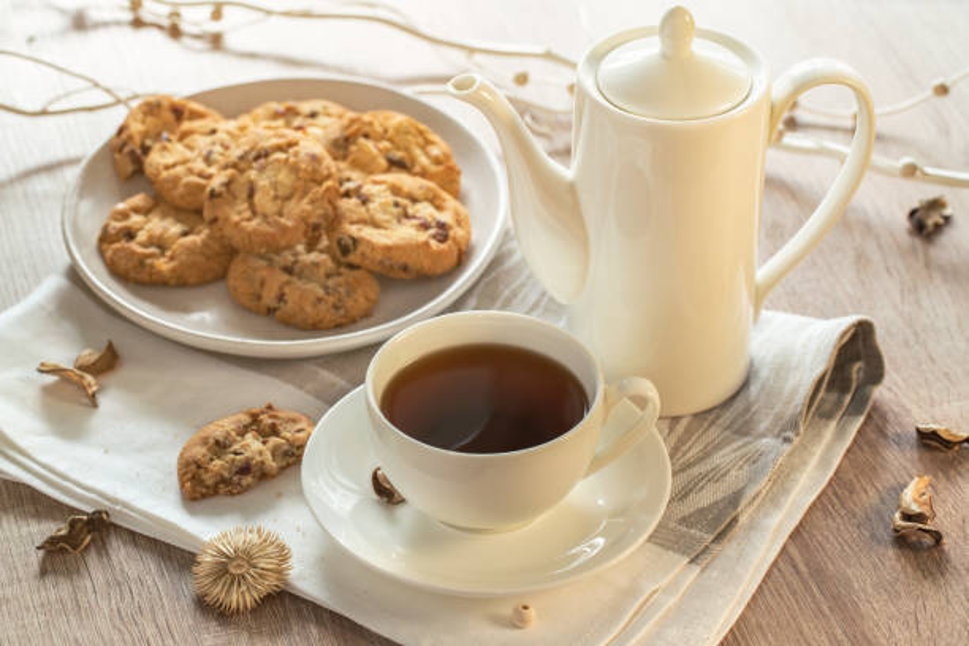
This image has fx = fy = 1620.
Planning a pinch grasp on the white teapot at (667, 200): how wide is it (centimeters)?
Roughly 17.4 cm
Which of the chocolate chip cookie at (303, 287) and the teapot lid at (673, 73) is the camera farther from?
The chocolate chip cookie
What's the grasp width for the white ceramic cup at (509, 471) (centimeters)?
Roughly 8.6 cm
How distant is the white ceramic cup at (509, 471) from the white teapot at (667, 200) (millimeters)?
Roughly 139 mm
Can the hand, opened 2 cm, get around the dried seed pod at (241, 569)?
Nope
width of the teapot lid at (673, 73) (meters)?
Roughly 0.062 m
